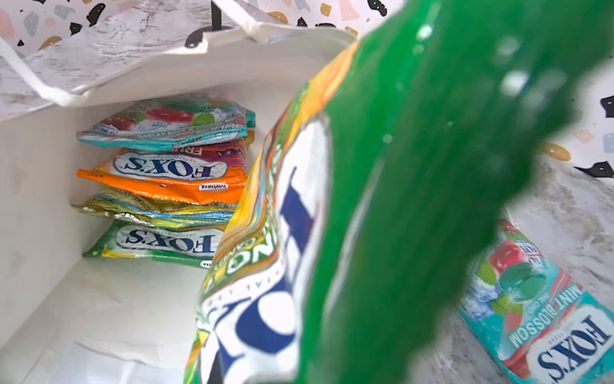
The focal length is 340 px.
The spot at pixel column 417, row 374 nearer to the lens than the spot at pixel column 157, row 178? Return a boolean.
false
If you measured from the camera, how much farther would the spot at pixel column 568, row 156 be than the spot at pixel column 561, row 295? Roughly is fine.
18cm
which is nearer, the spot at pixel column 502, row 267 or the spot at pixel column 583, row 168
the spot at pixel column 502, row 267
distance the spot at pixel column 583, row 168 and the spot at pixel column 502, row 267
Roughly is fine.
29cm
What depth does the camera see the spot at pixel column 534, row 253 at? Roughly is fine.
40cm
